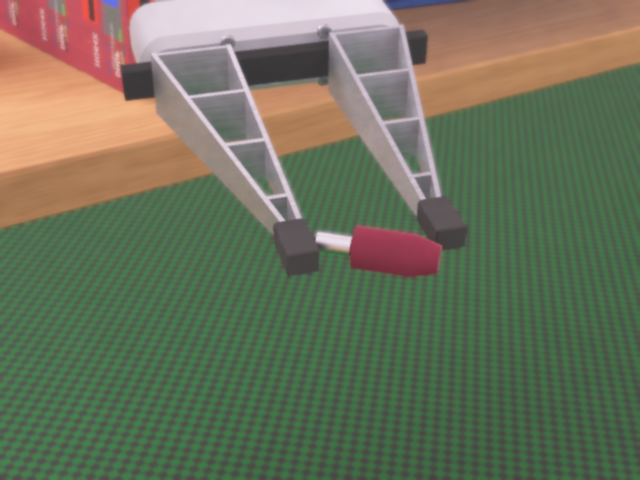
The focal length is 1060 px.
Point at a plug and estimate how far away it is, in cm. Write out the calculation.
Location: (384, 251)
Edges: (315, 240), (439, 259)
Size in the image = sqrt((439 - 315)^2 + (259 - 240)^2) = 125 px
Physical size ≈ 3.3 cm
Depth = focal length * physical size / size in the image = 1060 * 3.3 / 125 = 28.0 cm
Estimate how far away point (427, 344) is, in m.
1.997
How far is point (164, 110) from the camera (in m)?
0.353
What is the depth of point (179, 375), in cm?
188.5
